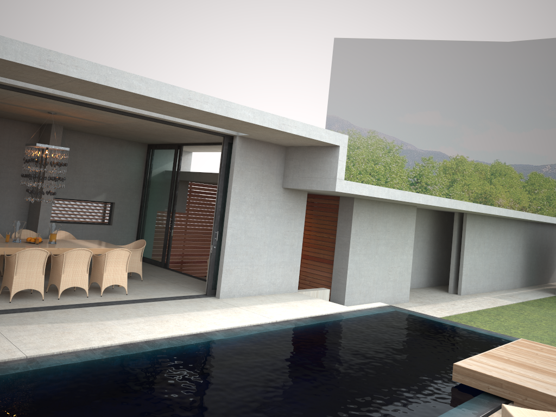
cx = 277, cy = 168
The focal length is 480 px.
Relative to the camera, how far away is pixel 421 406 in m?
5.15

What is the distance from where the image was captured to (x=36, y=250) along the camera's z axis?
7.69m

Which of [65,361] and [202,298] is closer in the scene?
[65,361]

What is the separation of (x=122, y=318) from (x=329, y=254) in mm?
6987

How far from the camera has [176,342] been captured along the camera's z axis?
6483 millimetres

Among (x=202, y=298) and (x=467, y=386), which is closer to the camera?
(x=467, y=386)

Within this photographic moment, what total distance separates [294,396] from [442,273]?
15.9 meters

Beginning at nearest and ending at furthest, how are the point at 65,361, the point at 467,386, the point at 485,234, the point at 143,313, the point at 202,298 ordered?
the point at 65,361
the point at 467,386
the point at 143,313
the point at 202,298
the point at 485,234

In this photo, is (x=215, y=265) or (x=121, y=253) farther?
(x=215, y=265)

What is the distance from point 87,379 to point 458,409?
3.95 meters

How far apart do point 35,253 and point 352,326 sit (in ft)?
17.8

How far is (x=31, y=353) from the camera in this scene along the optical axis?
5.50 metres

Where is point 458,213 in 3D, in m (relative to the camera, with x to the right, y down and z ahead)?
(6.70, 1.69, 17.80)

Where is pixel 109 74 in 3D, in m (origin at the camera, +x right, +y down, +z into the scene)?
(-2.17, -1.22, 6.20)

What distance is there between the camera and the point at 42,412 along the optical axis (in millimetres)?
4160

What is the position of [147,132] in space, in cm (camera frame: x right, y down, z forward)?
(-294, -80, 1086)

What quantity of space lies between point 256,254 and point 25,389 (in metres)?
5.90

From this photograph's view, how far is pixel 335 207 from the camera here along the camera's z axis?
1328 cm

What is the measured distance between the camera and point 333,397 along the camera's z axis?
5165mm

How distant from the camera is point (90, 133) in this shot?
1230 centimetres

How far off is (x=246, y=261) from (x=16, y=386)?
18.6ft

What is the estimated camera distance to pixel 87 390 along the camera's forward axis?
4.69 m

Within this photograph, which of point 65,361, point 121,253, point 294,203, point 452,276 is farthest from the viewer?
point 452,276
